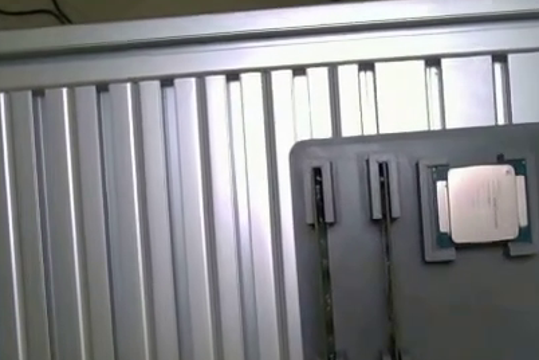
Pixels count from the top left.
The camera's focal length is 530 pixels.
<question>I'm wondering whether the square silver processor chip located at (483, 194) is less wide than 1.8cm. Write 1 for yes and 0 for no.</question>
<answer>0</answer>
